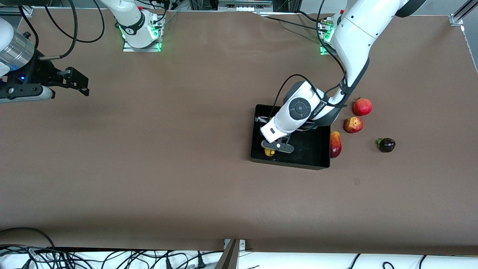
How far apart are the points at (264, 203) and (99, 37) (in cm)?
118.9
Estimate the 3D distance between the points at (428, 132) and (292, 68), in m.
0.693
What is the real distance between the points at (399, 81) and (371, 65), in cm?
15.0
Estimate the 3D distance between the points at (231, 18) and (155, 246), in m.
1.163
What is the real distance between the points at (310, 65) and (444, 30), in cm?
77.1
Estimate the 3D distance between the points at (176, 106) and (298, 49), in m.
0.686
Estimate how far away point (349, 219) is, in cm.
99.5
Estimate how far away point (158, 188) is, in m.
1.034
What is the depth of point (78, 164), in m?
1.069
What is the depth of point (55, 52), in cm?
125.6
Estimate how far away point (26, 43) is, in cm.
48.4
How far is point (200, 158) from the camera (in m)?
1.077
